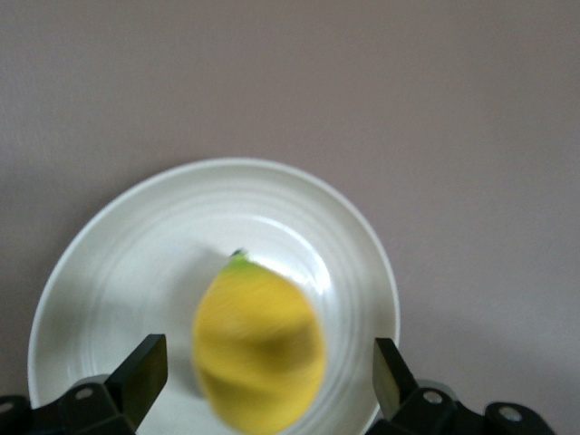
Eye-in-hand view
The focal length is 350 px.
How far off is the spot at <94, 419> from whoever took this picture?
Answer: It's roughly 0.088 metres from the lens.
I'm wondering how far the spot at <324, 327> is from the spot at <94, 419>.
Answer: It's about 0.160 metres.
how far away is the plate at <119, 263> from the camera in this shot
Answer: The plate at <119, 263> sits about 0.186 metres away.
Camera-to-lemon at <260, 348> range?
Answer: Close to 0.176 metres.
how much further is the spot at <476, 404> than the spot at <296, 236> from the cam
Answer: About 0.065 metres.
